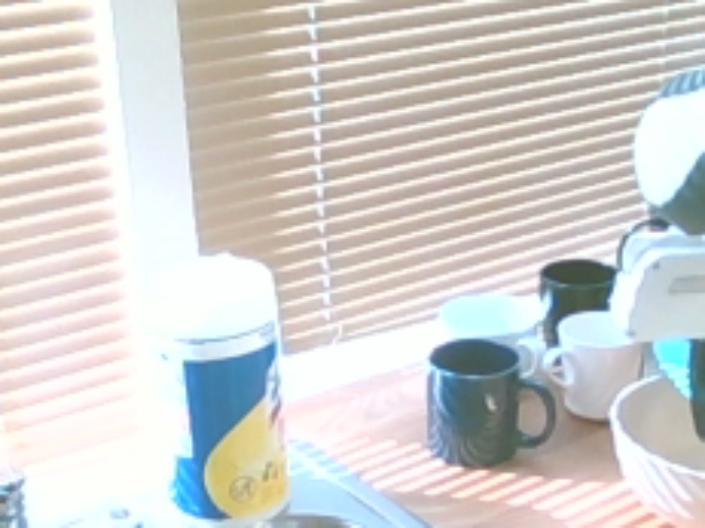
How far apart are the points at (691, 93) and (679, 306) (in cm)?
22.4
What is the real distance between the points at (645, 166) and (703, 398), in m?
0.269
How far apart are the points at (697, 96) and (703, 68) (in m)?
0.015
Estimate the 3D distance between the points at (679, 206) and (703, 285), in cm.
17.3
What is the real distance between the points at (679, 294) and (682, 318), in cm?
2.1
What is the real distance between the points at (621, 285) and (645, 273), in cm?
2.4
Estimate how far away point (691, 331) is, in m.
0.885
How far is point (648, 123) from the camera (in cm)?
72.7
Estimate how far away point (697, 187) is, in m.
0.697
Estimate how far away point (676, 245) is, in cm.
85.5
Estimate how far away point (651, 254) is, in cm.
85.3
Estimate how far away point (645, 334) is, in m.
0.884
